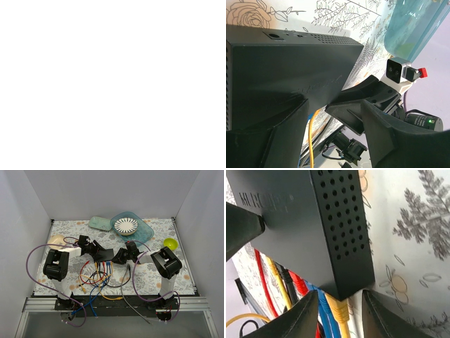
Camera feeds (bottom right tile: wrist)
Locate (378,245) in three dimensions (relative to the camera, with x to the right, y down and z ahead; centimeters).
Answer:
(2.1, -0.4, 12.4)

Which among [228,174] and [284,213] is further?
[228,174]

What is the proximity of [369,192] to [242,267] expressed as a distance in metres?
0.49

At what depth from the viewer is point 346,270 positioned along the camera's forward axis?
125 mm

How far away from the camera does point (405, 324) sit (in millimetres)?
89

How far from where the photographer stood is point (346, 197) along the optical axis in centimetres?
11.4

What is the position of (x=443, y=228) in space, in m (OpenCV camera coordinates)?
(0.039, -0.009, 0.089)

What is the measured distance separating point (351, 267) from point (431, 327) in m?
0.05

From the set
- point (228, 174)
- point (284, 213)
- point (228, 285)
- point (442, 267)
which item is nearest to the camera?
point (442, 267)

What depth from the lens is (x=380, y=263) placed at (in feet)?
0.42

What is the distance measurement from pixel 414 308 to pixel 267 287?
11.75 inches

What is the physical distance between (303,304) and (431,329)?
0.06m

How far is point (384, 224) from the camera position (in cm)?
11.4

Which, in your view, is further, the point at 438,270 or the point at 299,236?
the point at 299,236

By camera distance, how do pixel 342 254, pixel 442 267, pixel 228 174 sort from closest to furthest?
pixel 442 267 → pixel 342 254 → pixel 228 174

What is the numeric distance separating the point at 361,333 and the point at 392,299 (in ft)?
0.20

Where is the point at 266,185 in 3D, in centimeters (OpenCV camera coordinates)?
(-4.3, -4.1, 14.8)

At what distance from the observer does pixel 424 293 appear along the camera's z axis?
10.9 centimetres

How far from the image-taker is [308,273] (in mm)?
147

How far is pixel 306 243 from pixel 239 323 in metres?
0.73

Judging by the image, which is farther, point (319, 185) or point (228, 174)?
point (228, 174)

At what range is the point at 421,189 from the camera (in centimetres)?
9.1

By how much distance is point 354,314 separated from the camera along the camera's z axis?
0.17 meters
